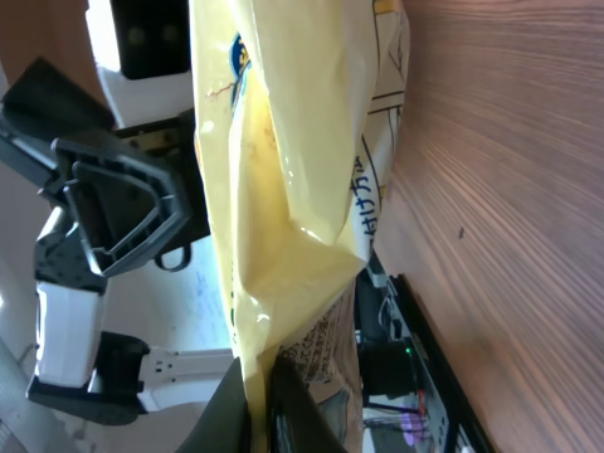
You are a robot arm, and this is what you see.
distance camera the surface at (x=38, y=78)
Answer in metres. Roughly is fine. 0.23 m
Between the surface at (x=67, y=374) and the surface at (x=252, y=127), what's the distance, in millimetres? 427 mm
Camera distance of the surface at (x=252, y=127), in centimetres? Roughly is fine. 8 cm
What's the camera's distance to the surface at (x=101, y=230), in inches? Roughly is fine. 7 in
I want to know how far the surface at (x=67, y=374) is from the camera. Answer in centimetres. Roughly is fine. 39 cm
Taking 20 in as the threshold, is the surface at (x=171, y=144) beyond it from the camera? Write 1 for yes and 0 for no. 0
